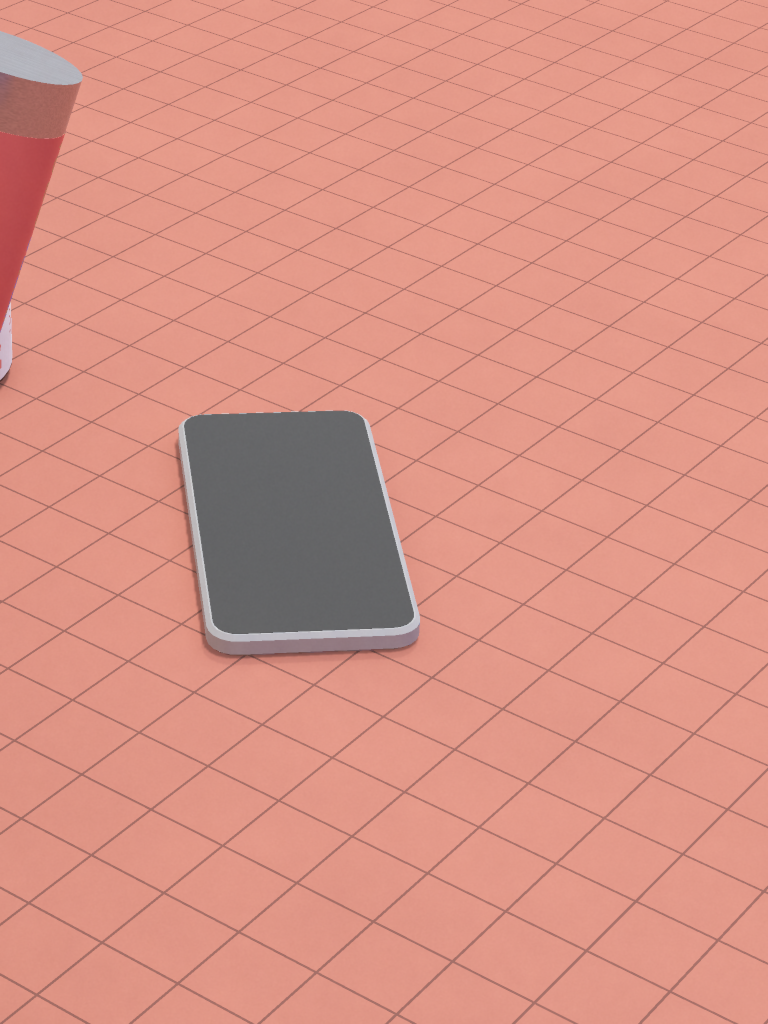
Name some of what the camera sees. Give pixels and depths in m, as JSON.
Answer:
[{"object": "phone", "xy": [294, 534], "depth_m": 0.894}]

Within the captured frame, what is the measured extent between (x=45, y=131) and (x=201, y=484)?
24.2 cm

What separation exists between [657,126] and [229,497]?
38.9 cm

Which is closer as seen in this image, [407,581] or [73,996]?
[73,996]

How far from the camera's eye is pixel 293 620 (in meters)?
0.85

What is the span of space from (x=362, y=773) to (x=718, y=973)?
0.421ft

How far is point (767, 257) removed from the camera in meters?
1.10

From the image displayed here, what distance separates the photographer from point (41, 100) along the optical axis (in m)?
0.69

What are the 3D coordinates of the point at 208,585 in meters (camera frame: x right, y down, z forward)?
(-0.057, 0.024, 0.865)

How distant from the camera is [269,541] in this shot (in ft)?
2.92

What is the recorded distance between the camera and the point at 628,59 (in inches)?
50.37

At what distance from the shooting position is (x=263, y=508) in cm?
90.6

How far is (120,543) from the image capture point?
899 millimetres

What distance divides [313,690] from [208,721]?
0.120 feet

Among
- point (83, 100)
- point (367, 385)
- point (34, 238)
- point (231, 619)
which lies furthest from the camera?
point (83, 100)

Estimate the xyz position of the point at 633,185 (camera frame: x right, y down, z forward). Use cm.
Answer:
(10.8, -14.1, 115.9)

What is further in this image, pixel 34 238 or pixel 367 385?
pixel 34 238

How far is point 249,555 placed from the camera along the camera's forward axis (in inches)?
34.70
